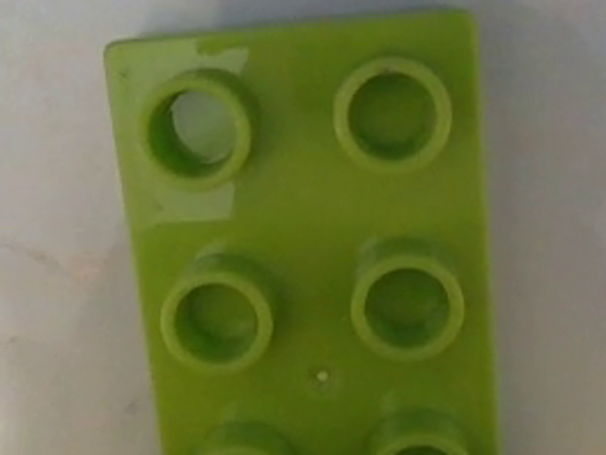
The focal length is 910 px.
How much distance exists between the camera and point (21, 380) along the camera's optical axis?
0.307 ft

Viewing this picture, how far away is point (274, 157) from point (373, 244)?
0.011 m

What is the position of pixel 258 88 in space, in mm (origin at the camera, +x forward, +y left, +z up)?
(76, 4, 12)

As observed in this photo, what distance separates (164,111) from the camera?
77 mm

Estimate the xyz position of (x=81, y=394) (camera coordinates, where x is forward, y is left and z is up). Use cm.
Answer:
(9.3, 2.3, -1.7)

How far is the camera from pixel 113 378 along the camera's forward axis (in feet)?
0.304

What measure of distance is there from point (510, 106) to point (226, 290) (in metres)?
0.031

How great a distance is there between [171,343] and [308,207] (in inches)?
0.66

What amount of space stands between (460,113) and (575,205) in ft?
0.058

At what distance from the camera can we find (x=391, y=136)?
0.250 ft

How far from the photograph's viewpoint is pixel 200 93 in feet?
0.253

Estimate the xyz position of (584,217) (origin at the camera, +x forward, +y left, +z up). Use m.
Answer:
(0.086, -0.027, 0.001)

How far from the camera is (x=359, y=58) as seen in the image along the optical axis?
7.5 centimetres

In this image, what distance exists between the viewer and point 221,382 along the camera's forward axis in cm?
8.3

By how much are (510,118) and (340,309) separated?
0.94 inches

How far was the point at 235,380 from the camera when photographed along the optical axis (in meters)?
0.083

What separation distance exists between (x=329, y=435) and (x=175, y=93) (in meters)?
0.034

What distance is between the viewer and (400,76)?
0.074 metres
